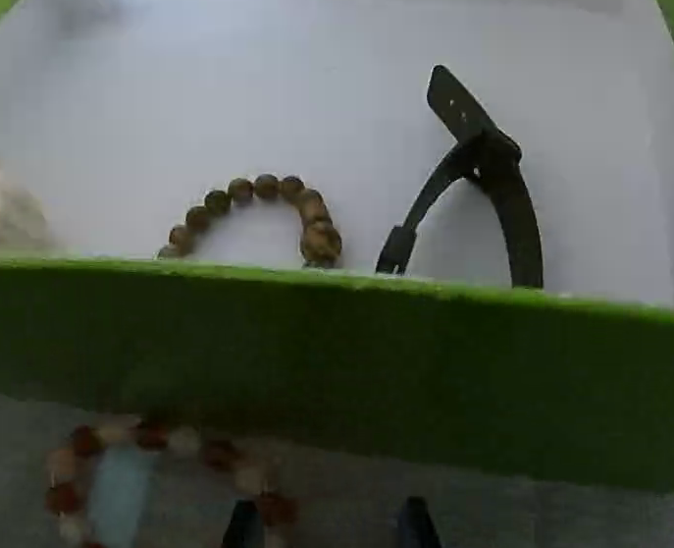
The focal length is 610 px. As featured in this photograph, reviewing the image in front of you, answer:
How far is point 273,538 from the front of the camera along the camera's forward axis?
0.413ft

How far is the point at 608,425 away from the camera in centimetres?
9.6

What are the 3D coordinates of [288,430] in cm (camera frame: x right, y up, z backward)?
(-1.1, -3.4, -13.0)

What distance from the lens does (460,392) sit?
9.6 cm

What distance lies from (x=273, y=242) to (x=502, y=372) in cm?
9.9

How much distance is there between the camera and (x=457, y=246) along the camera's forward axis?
161 millimetres

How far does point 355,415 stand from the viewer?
0.374 feet

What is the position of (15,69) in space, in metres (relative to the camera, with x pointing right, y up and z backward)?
(-0.153, 0.104, -0.251)

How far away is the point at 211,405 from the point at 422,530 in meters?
0.052

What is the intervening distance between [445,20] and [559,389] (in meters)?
0.187

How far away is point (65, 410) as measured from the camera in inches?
6.02

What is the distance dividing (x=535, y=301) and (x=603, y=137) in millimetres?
137

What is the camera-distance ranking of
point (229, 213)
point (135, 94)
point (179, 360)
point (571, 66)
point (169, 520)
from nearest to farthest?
point (179, 360) → point (169, 520) → point (229, 213) → point (571, 66) → point (135, 94)

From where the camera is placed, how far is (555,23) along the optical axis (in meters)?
0.223

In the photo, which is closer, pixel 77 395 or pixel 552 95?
pixel 77 395

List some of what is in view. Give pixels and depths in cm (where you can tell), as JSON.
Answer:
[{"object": "black strap", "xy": [487, 189], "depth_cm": 16.4}, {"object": "green box", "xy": [301, 356], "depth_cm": 9.7}, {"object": "brown bead bracelet", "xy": [267, 208]}]

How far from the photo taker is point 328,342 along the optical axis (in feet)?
0.299

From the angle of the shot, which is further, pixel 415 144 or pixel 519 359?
pixel 415 144
